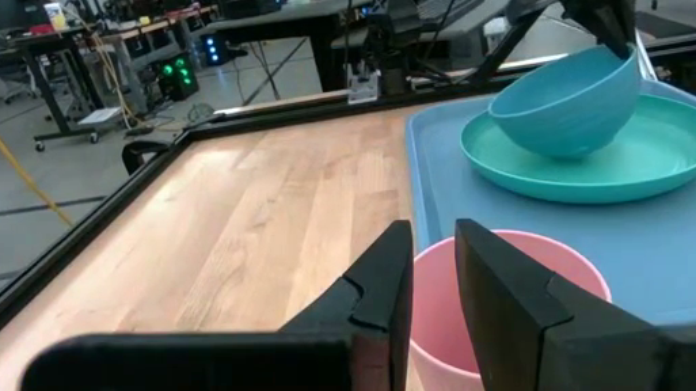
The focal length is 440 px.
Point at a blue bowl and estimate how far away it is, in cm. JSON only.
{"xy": [563, 110], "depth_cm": 39.9}
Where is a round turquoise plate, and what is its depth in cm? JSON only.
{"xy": [669, 143], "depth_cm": 46.0}
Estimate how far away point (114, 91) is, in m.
4.23
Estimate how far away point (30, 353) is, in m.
0.34
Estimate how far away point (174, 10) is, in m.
4.16
